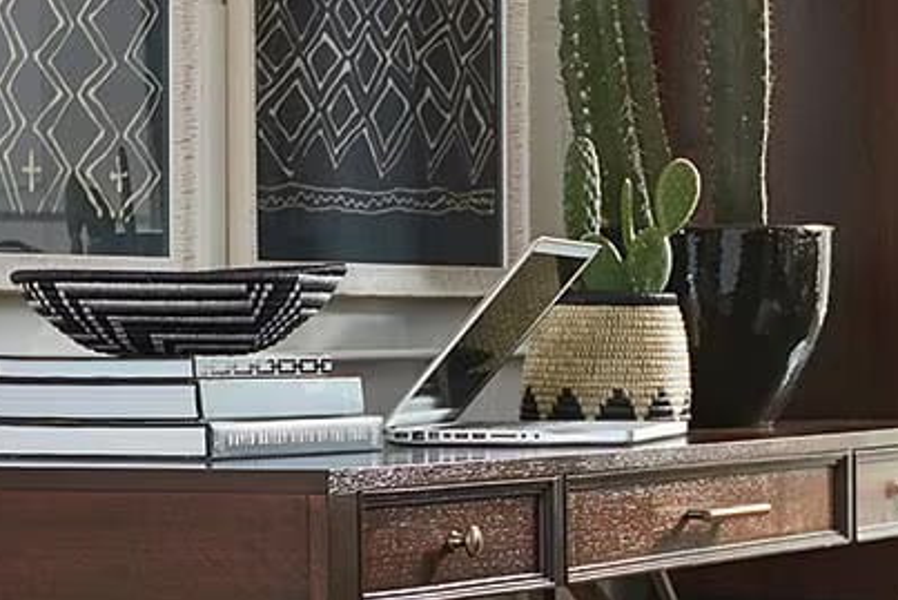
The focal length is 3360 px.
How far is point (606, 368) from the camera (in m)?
3.39
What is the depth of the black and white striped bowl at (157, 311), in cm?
287.9
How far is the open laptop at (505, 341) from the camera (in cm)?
322.1
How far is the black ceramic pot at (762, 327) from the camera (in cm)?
373.6
